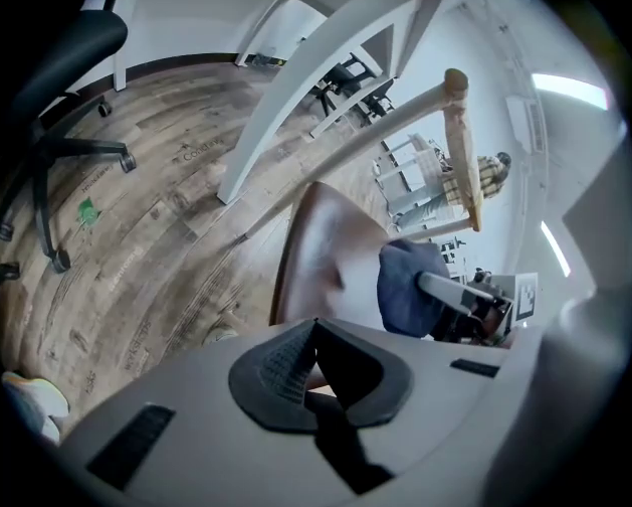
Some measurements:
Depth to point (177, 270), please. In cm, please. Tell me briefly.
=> The estimated depth of point (177, 270) from the camera is 37.8 centimetres.
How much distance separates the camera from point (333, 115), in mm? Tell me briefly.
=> In this image, the depth of point (333, 115) is roughly 820 millimetres.
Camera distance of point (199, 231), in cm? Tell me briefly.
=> In camera coordinates, point (199, 231) has a depth of 44.3 centimetres.
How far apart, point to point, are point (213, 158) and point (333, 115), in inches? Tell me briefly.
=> distance from point (213, 158) to point (333, 115) is roughly 33.3 inches
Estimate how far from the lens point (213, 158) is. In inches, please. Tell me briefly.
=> The distance from the camera to point (213, 158) is 19.7 inches.
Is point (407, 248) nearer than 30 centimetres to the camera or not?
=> Yes
